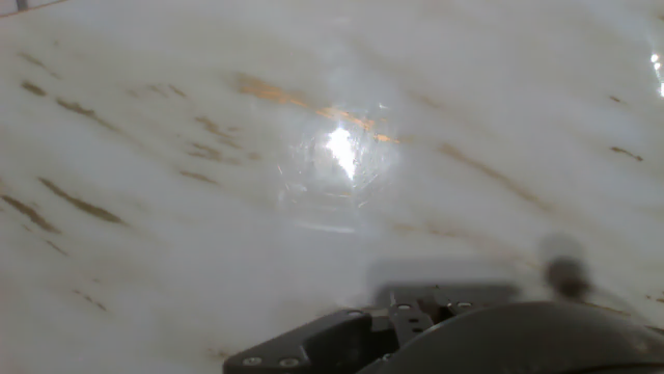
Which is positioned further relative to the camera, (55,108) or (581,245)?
(55,108)

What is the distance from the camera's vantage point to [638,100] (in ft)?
1.046

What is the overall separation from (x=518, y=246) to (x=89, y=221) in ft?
0.982

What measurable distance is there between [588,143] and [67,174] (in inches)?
14.35

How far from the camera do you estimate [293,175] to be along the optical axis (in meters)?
0.329

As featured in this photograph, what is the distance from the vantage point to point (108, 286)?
1.089ft

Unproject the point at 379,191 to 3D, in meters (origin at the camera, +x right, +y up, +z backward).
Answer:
(0.028, -0.002, -0.325)

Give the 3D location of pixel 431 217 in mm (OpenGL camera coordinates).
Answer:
(64, -20, -323)

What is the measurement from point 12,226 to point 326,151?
23.2 cm

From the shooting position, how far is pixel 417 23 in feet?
1.080

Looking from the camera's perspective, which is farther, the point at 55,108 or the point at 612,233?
the point at 55,108

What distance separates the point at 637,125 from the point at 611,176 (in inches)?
1.53

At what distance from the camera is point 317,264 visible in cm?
32.5

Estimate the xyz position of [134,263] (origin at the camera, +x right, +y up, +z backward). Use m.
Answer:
(-0.144, -0.052, -0.332)

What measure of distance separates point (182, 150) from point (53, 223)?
10.6cm

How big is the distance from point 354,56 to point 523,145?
0.132 meters

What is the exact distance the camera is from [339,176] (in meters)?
0.327

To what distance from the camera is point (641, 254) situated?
315 mm

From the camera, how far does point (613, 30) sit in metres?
0.322

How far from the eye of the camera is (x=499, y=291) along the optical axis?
1.044 feet
